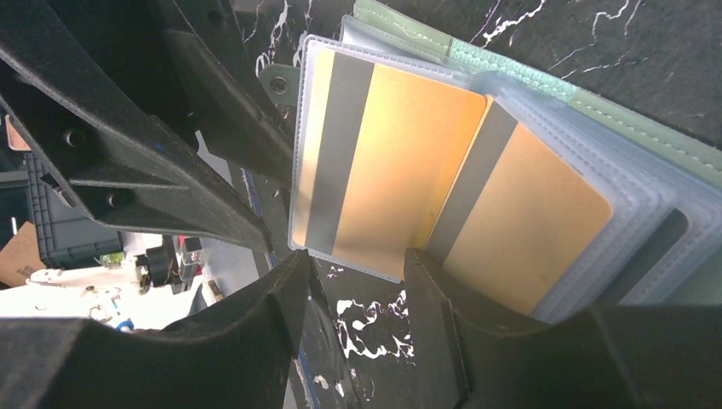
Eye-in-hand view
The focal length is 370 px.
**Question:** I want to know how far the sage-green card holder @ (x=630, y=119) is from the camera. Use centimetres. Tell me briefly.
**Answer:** Estimated at 9.2cm.

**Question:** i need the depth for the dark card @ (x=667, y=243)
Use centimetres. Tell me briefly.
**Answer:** Roughly 7.8cm.

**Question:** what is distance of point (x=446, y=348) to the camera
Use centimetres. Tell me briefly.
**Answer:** It's roughly 7.9cm from the lens.

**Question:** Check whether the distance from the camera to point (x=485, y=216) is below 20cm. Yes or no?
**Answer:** Yes.

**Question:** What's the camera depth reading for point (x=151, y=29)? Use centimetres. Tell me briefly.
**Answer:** Estimated at 13.8cm.

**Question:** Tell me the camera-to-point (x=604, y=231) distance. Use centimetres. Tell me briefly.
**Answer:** Close to 8.2cm.

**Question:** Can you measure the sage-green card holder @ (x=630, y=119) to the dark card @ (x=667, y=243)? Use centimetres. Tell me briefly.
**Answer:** Just about 3.3cm.

